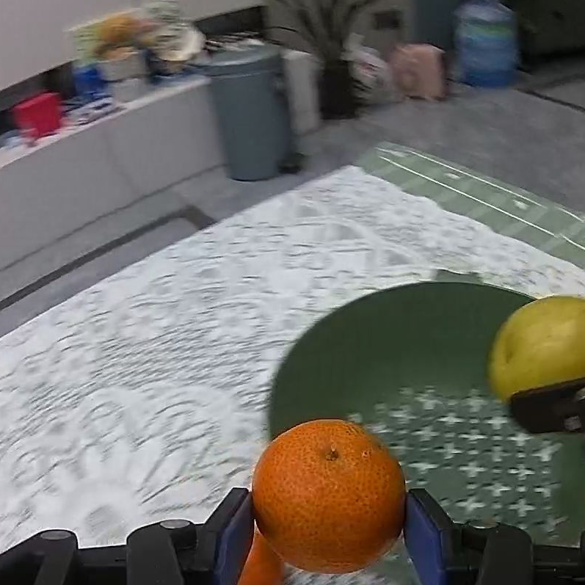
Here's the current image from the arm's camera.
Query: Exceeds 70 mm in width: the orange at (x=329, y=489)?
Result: no
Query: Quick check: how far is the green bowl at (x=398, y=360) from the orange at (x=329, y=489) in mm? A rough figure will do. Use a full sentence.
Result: Taking depth into account, the green bowl at (x=398, y=360) and the orange at (x=329, y=489) are 235 mm apart.
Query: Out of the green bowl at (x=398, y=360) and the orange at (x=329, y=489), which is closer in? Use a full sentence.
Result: Of the green bowl at (x=398, y=360) and the orange at (x=329, y=489), nearest the camera position is the orange.
